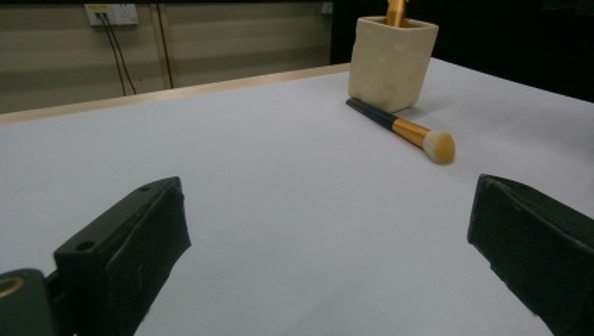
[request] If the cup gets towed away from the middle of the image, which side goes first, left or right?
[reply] right
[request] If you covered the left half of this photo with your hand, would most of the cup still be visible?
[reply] yes
